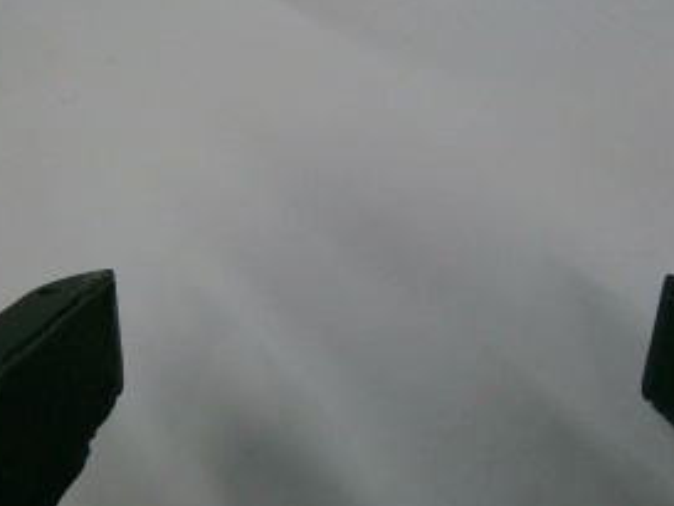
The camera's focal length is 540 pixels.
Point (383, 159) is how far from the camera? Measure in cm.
15.1 centimeters
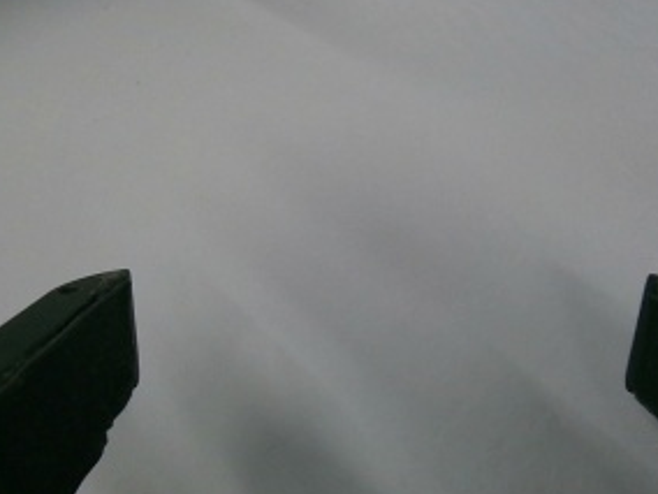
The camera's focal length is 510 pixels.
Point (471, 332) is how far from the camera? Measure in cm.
12.1 centimeters
